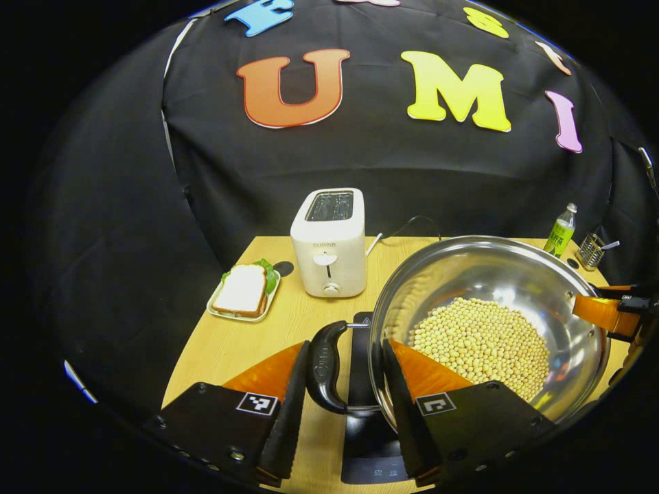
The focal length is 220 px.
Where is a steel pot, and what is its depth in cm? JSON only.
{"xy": [500, 271], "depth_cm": 22.6}
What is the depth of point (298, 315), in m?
0.378
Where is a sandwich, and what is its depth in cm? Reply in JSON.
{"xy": [244, 291], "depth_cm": 39.1}
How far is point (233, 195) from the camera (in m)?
0.594
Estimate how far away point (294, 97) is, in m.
0.424
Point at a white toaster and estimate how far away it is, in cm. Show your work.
Location: (329, 243)
Opposite edges: (293, 245), (365, 241)
Size in the image = sqrt((365 - 293)**2 + (245 - 241)**2) = 72 px
Real size ~ 11.6 cm
Depth = focal length * real size / size in the image = 220 * 11.6 / 72 = 35.4 cm
